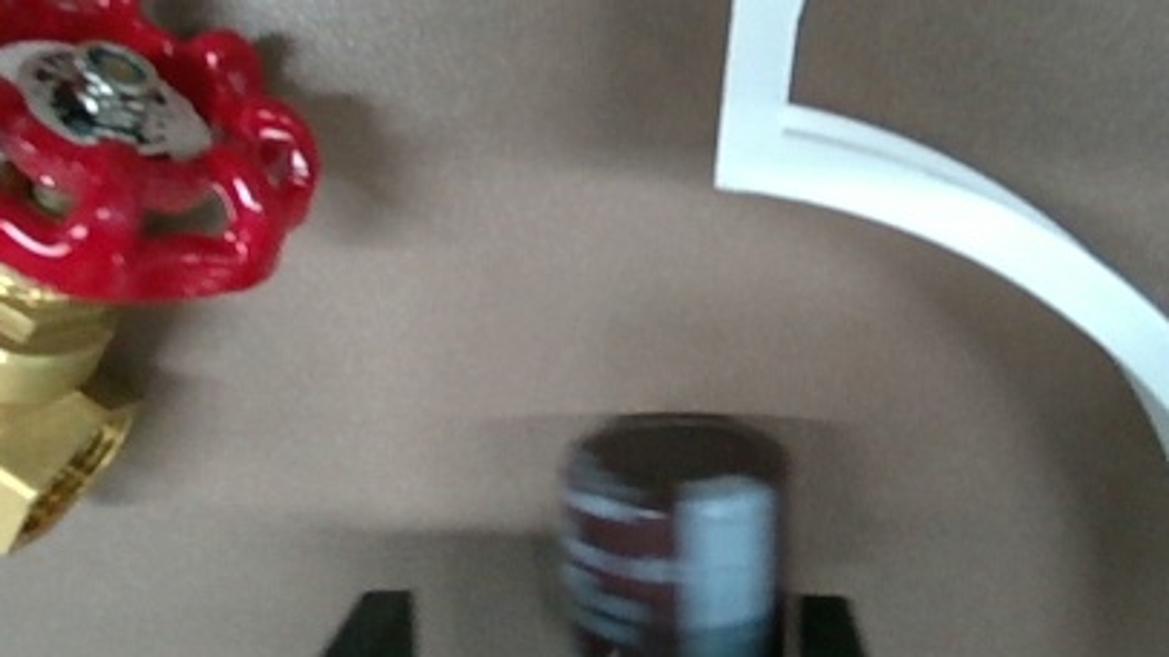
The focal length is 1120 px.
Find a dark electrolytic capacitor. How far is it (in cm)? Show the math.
Location: (669, 615)
Opposite edges: (568, 622), (784, 622)
Size in the image = 784 - 568 = 216 px
Physical size ~ 2.8 cm
Depth = focal length * physical size / size in the image = 1120 * 2.8 / 216 = 14.5 cm
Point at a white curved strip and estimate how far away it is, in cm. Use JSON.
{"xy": [1124, 341], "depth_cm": 12.9}
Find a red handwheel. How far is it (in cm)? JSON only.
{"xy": [33, 226], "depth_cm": 11.0}
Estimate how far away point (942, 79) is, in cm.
14.7
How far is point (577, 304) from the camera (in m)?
0.16
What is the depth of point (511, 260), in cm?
15.6
